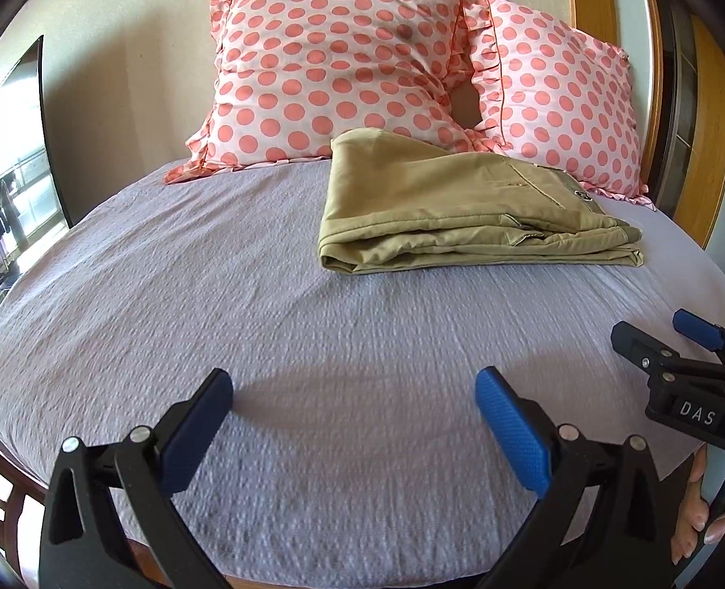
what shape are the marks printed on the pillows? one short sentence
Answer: They are round dots.
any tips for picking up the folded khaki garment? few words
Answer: Grip all layers, lift slowly
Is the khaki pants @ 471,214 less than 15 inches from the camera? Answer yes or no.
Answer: yes
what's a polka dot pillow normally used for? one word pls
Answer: Sleeping
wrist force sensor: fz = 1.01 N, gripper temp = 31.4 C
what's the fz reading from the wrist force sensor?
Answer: 1.01 N
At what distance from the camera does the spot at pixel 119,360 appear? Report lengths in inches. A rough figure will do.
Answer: Estimated at 5 inches.
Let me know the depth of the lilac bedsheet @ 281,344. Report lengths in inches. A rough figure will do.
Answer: I'd estimate 5 inches.
